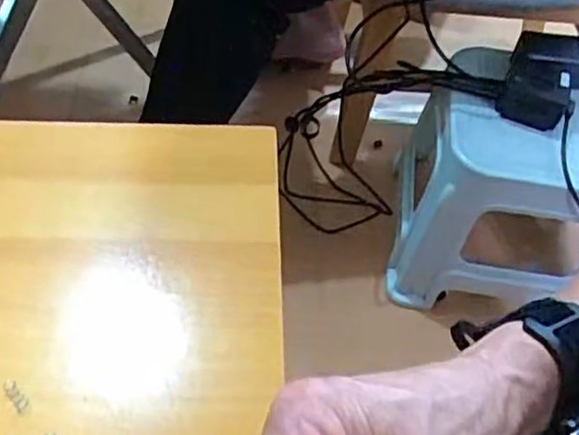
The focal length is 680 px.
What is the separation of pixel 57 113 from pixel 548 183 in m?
0.924

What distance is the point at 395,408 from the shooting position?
0.761 ft

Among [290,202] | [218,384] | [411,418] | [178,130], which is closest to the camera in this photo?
[411,418]

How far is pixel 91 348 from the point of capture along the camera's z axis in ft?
1.255

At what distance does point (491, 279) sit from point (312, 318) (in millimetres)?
255

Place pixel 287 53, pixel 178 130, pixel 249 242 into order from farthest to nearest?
pixel 287 53
pixel 178 130
pixel 249 242

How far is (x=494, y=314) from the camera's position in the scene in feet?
3.142

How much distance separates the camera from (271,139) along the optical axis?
48.4cm

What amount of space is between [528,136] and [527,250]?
267mm

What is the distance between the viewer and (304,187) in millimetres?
1110

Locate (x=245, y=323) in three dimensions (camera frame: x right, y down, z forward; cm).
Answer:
(-2.5, 6.1, 39.5)

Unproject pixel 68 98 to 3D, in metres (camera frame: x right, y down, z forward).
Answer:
(-0.421, -0.227, 1.299)

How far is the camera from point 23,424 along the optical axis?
0.350m

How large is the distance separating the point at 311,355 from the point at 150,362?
2.071 ft

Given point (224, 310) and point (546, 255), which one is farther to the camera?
point (546, 255)

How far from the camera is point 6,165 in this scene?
0.454 meters

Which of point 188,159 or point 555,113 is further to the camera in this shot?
point 555,113

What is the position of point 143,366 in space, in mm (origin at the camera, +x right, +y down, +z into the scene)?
(-79, 81, 376)

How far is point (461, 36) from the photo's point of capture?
1.329 m

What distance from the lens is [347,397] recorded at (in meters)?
0.234

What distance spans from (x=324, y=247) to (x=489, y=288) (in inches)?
10.36

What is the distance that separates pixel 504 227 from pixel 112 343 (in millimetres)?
772
